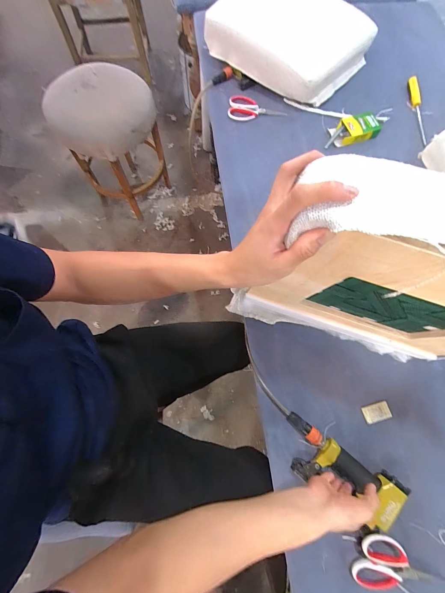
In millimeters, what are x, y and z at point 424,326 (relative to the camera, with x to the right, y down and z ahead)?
(371, 55, 467)

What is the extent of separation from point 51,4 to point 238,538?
2580 millimetres

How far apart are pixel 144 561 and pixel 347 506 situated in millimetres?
292

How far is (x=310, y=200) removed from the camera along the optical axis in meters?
0.23

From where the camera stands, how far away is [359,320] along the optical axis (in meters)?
0.53

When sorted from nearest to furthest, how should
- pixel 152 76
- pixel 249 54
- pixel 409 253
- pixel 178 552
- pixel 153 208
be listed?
pixel 409 253 < pixel 178 552 < pixel 249 54 < pixel 153 208 < pixel 152 76

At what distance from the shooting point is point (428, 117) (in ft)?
2.94

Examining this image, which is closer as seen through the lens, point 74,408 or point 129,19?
point 74,408

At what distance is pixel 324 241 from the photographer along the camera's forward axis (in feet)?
0.83

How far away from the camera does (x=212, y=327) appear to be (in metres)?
0.65

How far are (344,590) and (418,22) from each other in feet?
5.73

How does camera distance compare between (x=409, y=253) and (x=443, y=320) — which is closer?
(x=409, y=253)

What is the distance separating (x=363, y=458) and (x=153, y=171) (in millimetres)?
1960

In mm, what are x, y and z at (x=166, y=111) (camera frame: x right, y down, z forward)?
(-451, -1498, 2058)

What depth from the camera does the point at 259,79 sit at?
839 mm

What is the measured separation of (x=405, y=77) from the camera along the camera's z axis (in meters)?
0.92

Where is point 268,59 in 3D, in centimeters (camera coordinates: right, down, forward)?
(14.0, -72.9, 78.4)

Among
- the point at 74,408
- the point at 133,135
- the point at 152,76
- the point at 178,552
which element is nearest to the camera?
the point at 178,552

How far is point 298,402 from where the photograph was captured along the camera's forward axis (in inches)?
22.80

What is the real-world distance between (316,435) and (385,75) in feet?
3.97

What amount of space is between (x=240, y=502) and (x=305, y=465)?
0.20 m

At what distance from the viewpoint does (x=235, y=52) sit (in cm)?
83.9
